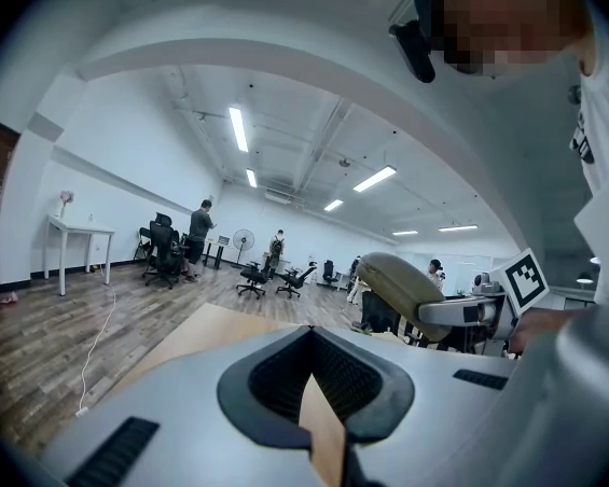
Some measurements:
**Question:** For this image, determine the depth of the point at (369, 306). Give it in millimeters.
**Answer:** About 1650 mm.

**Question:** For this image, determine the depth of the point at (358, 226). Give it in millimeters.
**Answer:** About 6087 mm.

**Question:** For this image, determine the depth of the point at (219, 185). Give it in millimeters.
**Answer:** About 5274 mm.

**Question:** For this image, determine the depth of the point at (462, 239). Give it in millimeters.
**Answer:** About 4069 mm.

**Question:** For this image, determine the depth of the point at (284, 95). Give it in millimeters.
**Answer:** About 1986 mm.

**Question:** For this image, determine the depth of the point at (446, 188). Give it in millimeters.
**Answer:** About 3155 mm.

